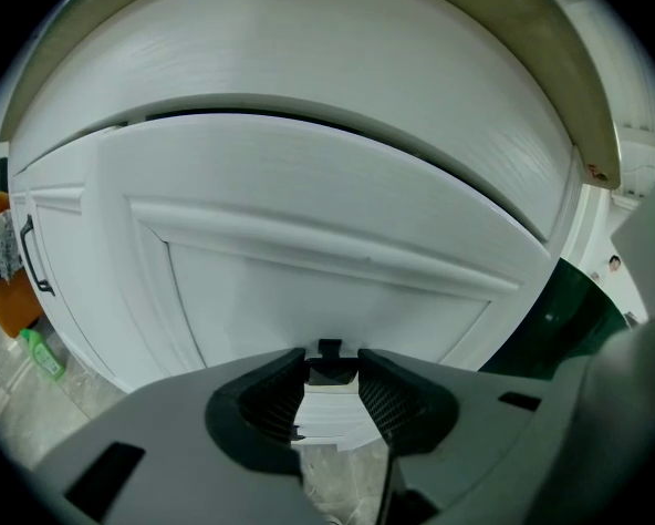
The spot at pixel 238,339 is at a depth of 0.09 m.
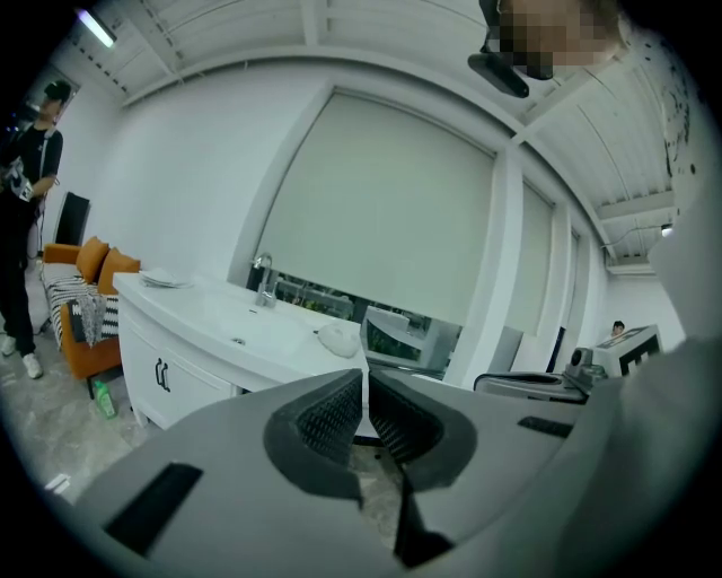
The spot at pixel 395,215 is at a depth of 1.02 m.
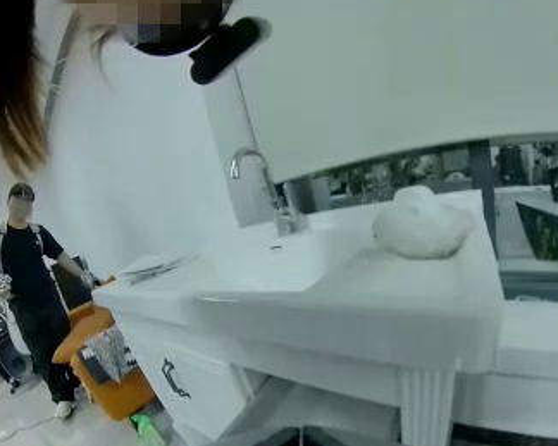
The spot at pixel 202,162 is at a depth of 1.00 m.
